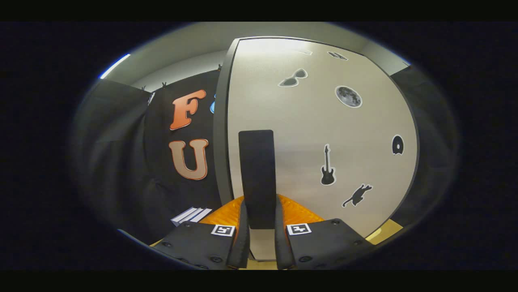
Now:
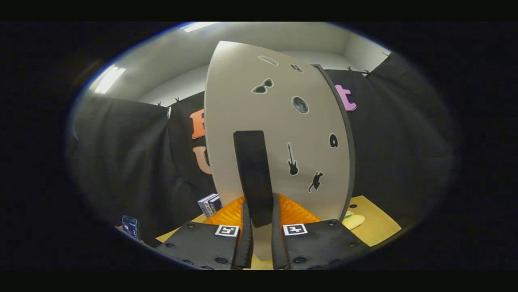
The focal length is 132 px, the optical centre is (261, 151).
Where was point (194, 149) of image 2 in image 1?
[171, 144]
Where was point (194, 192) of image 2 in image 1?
[169, 198]
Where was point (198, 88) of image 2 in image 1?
[190, 73]
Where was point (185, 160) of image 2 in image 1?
[159, 157]
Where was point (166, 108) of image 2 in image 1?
[150, 94]
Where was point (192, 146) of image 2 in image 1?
[170, 140]
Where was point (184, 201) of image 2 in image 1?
[158, 209]
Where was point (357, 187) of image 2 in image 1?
hidden
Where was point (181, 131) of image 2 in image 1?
[159, 120]
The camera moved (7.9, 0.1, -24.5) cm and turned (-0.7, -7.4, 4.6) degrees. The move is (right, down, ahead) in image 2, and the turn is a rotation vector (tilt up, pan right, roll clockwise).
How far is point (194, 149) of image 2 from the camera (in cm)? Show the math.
Same point in image 1: (171, 144)
Lens distortion: too large to triangulate
Depth ≈ 107.2 cm
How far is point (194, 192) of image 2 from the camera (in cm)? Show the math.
Same point in image 1: (169, 198)
Lens distortion: too large to triangulate
Depth ≈ 108.0 cm
